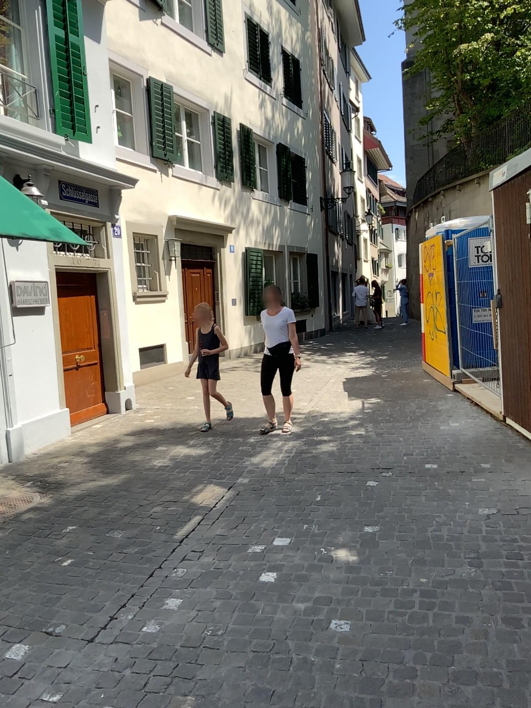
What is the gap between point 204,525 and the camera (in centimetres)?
401

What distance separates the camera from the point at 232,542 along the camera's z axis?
3719 mm

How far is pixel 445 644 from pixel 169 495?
263 cm

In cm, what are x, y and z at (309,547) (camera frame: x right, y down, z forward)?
(26, 118, 355)

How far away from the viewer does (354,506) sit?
4.14 m

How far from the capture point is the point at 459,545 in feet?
11.1

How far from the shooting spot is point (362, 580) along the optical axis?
3092 mm

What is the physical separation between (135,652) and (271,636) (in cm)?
61

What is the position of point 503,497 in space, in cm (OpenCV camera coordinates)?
(161, 99, 401)

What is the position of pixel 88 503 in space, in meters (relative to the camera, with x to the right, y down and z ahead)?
(-1.37, 1.16, 4.54)

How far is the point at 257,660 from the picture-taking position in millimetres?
2500

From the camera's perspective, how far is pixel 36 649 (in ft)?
8.87

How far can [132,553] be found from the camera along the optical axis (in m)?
3.65

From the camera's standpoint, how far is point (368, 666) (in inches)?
94.7
